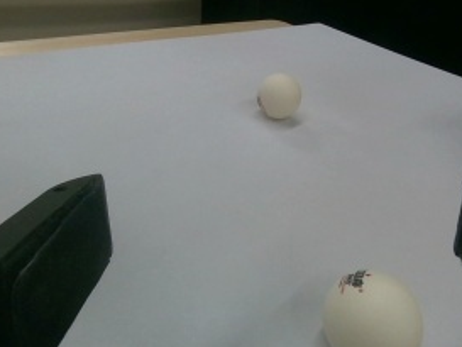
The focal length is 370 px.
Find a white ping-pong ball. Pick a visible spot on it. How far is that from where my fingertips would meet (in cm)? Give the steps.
Where the fingertips would meet: at (277, 188), depth ~ 11.4 cm
White ping-pong ball: at (371, 313), depth ~ 13.9 cm
Forward = object depth - fingertip depth = 13.9 - 11.4 = 2.5 cm
Right of the fingertips ~ 3.8 cm
Down from the fingertips ~ 5.0 cm
Distance = sqrt(forward**2 + right**2 + down**2) = sqrt(2.5**2 + 3.8**2 + 5.0**2) = 6.8 cm
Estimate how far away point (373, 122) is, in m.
0.363
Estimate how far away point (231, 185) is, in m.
0.247
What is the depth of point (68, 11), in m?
1.400
